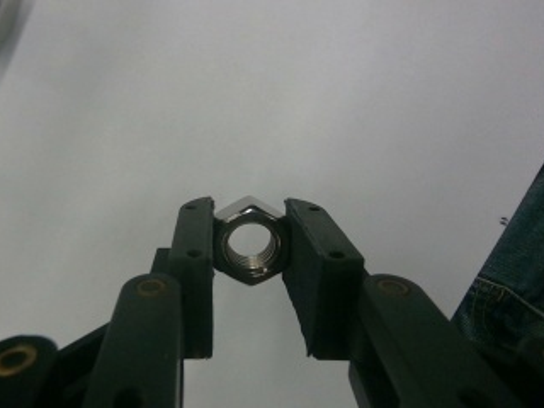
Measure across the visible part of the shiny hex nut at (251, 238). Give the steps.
Actual size ≈ 2.2 cm
Edges: (251, 198), (251, 284)
Size in the image = 284 − 198 = 86 px
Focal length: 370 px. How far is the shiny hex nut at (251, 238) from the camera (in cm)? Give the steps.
Depth = focal length × actual size ÷ size in the image = 370 × 2.2 ÷ 86 = 9.5 cm
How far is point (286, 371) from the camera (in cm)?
15.1
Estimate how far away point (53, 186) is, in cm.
15.0
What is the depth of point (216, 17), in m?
0.140
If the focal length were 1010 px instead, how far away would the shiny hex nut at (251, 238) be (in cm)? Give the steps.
Depth = focal length × actual size ÷ size in the image = 1010 × 2.2 ÷ 86 = 25.8 cm
